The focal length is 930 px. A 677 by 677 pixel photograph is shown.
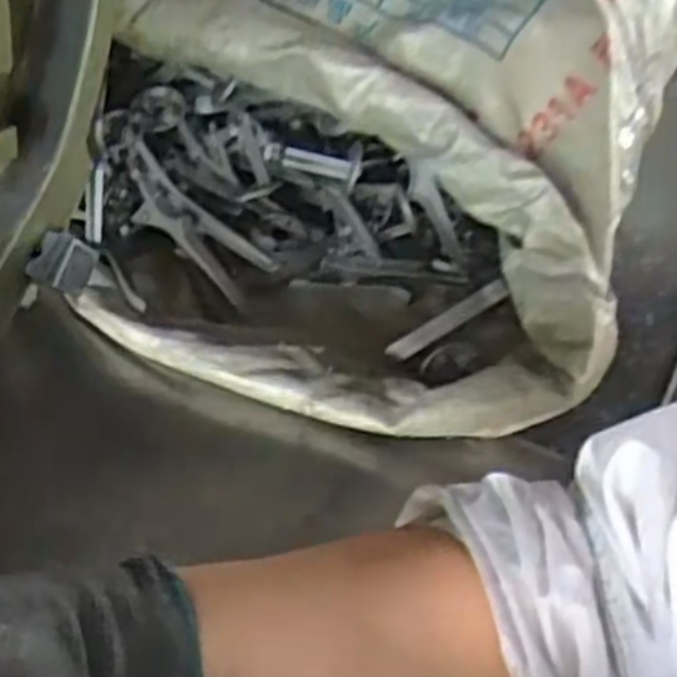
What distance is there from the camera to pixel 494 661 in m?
0.33

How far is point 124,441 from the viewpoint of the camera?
25.51 inches

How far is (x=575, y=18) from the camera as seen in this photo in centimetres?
62.7

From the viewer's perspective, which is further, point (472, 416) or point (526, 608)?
point (472, 416)

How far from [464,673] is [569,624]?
0.129 ft

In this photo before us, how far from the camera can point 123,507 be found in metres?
0.52

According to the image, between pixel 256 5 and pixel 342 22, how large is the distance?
0.235 ft

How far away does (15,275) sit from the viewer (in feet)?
1.13

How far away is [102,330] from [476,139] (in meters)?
0.28

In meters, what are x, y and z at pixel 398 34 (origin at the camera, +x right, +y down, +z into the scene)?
(0.037, -0.194, 0.609)

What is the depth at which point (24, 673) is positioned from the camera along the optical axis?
24.8 centimetres

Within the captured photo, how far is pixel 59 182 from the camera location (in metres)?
0.34

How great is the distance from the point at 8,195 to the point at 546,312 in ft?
1.11

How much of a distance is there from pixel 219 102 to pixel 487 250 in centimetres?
23.7

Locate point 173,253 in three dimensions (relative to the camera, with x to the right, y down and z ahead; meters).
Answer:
(-0.128, -0.066, 0.714)

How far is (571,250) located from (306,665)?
340 millimetres

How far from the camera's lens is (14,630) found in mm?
250

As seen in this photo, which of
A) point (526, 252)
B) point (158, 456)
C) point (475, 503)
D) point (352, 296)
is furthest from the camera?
point (352, 296)

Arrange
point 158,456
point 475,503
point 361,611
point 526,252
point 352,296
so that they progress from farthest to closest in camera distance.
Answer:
point 352,296 > point 158,456 > point 526,252 > point 475,503 > point 361,611

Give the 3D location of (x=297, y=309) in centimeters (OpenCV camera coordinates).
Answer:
(-3.2, -2.1, 70.3)

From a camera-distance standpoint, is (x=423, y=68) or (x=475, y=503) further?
(x=423, y=68)

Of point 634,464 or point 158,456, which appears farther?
point 158,456

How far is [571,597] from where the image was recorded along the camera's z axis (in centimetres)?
32.8
